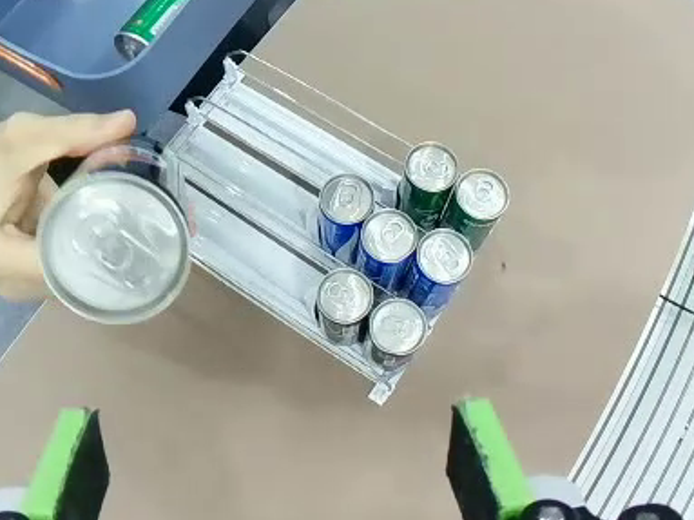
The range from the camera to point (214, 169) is 748 millimetres.
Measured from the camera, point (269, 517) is 644 millimetres away.
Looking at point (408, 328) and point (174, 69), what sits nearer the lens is point (174, 69).
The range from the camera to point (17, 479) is 639 millimetres.
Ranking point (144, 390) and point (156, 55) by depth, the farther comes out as point (144, 390).
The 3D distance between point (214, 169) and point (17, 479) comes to 429 millimetres.
